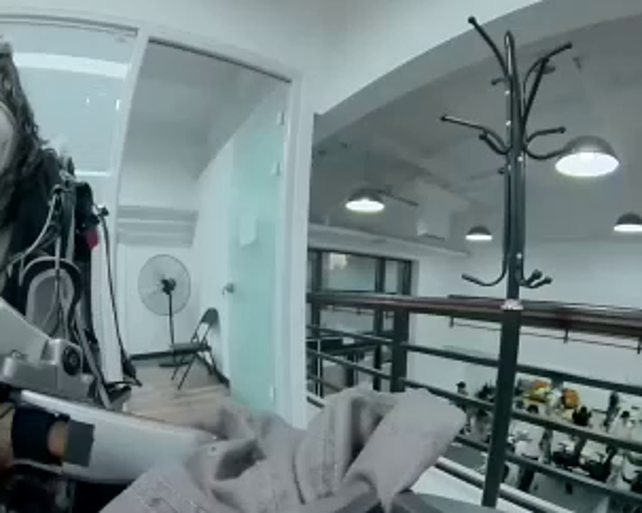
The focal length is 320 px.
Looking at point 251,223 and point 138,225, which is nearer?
point 251,223

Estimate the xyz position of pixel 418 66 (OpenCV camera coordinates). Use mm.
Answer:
(452, -991, 1547)

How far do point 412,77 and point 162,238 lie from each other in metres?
3.815

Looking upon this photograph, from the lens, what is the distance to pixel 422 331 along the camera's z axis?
733.9 cm

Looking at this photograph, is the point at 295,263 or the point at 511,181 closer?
the point at 511,181

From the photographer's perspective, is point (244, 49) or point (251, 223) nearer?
point (244, 49)

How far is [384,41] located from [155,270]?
3846 millimetres

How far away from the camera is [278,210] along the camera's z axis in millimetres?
2037

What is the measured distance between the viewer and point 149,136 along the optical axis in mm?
4010

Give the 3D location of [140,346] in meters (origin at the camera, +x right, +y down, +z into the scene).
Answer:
(-2.542, 1.130, 4.191)

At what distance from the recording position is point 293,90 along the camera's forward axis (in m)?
2.053

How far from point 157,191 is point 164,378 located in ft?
7.485

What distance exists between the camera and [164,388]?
125.26 inches

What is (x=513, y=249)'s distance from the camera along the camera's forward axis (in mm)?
690

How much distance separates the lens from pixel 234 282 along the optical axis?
260.3 centimetres

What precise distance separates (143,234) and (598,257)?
734.9cm

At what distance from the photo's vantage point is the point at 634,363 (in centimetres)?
384.7

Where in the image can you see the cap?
[270,461]
